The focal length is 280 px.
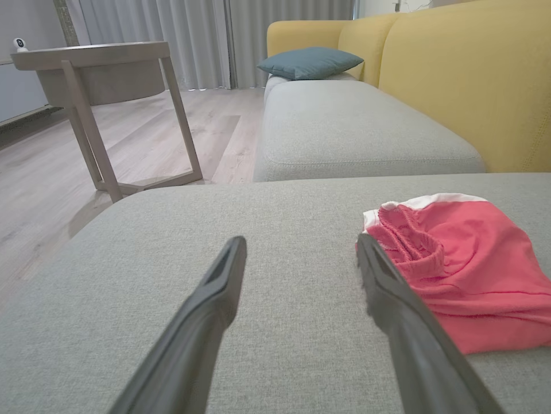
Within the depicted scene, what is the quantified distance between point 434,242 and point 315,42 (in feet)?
9.07

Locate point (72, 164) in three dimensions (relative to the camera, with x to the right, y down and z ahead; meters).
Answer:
(-1.110, -0.234, 1.618)

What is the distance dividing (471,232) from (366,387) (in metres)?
0.16

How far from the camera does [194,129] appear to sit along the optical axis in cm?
209.4

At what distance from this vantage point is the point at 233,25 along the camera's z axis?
3.27 m

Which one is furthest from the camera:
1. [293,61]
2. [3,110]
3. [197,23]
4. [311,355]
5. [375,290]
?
[197,23]

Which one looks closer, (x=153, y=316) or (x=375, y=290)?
(x=375, y=290)

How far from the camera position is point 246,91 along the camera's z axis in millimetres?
3416

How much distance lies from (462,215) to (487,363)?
136mm

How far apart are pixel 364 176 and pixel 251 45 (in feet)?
10.90

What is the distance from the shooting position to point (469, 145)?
0.68 m

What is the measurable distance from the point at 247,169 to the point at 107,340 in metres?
1.23

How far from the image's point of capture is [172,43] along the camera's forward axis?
3.34 metres

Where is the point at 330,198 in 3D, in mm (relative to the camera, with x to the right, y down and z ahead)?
(80, -12, 402)

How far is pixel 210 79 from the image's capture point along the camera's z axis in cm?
354.0

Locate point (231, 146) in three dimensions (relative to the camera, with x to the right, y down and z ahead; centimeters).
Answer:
(-26.0, -36.4, 173.6)

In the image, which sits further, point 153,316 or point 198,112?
point 198,112

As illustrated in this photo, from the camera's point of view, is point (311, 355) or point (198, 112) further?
point (198, 112)

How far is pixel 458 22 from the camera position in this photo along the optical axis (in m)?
0.81

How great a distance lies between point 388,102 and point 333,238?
2.837 ft

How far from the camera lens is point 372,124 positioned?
73.3 centimetres

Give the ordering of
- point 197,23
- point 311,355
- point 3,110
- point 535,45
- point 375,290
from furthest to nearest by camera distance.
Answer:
point 197,23, point 3,110, point 535,45, point 311,355, point 375,290

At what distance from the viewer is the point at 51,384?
8.29 inches
